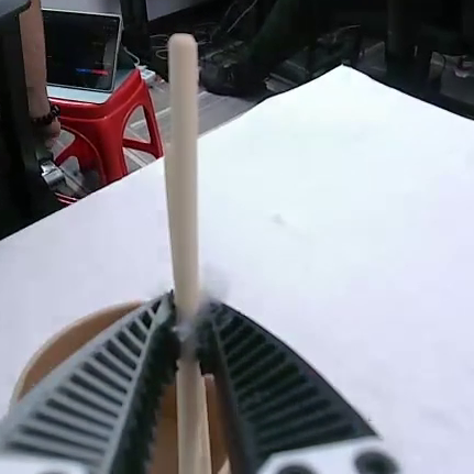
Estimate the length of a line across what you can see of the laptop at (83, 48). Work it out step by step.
Actual size ≈ 19.3 cm
Edge pixels: (83, 12), (83, 90)
Size in the image = 90 − 12 = 78 px
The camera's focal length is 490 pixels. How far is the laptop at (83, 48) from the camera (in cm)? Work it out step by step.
Depth = focal length × actual size ÷ size in the image = 490 × 19.3 ÷ 78 = 121.2 cm
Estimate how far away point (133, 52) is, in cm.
227.0
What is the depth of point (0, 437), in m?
0.081
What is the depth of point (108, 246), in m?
0.465
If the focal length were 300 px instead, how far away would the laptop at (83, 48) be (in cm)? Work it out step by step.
Depth = focal length × actual size ÷ size in the image = 300 × 19.3 ÷ 78 = 74.2 cm
